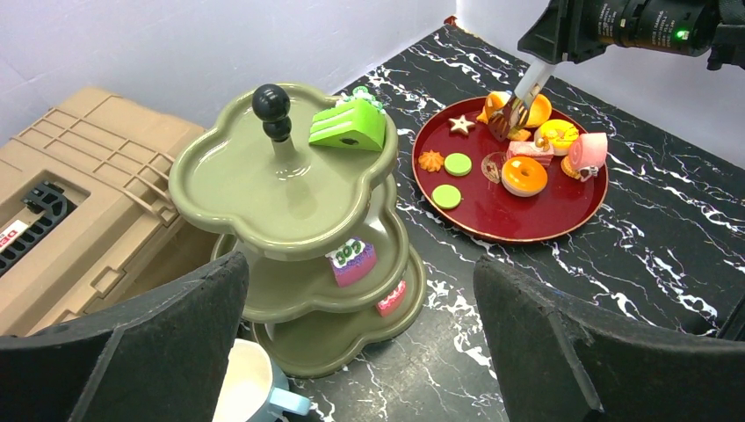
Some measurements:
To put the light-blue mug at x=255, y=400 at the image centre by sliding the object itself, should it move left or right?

Right

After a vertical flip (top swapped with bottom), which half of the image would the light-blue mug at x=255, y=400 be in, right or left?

Left

